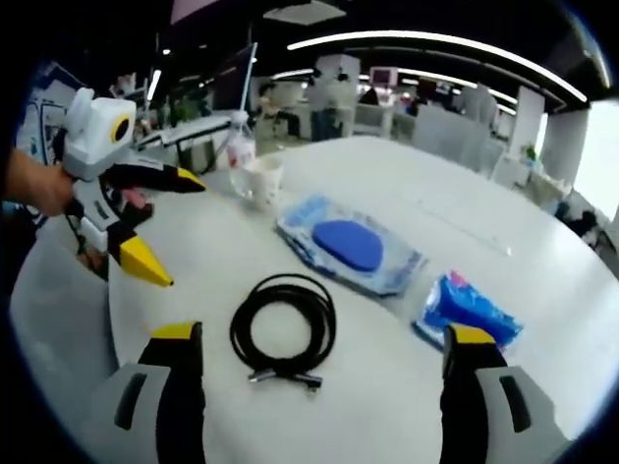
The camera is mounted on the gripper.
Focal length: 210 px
What's the range from the camera to the spot at pixel (351, 108)?
2.53 m
Measured from the camera, is the spot at pixel (178, 88) farther than the spot at pixel (352, 116)?
Yes
What's the distance to the spot at pixel (263, 250) from the camera position?
0.29 m
Please identify which of the spot at pixel (192, 339) and the spot at pixel (437, 256) is nearest the camera.
The spot at pixel (192, 339)
